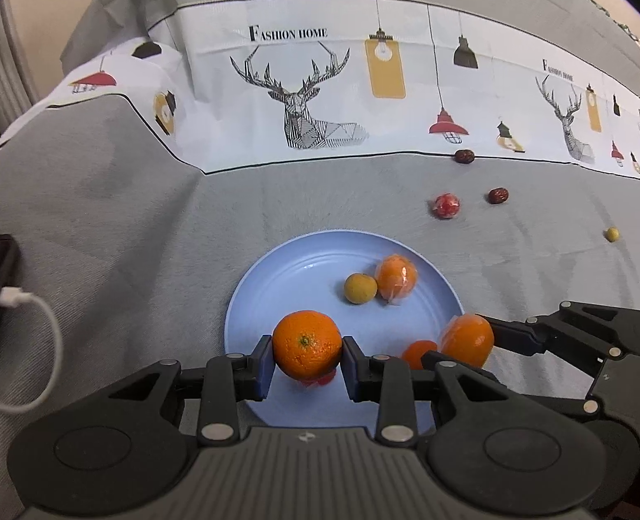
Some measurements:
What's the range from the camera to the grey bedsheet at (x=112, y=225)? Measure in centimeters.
19.0
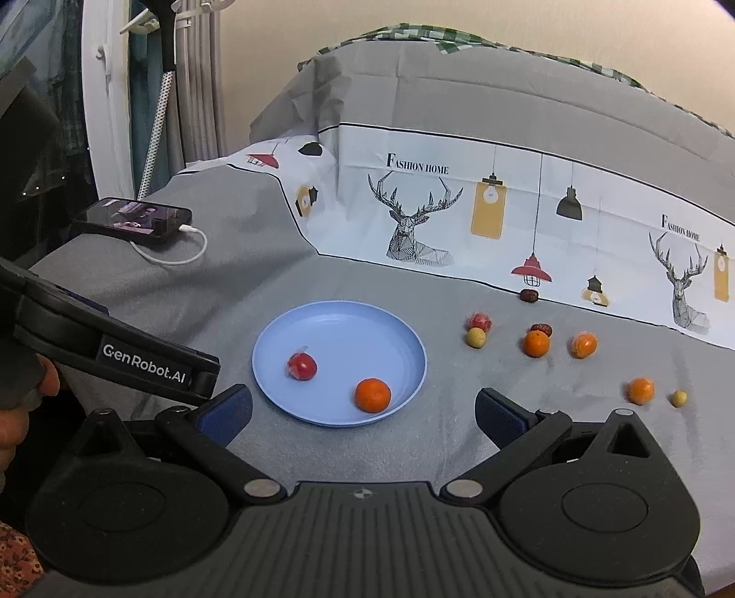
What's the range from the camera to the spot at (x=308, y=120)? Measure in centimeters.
75.1
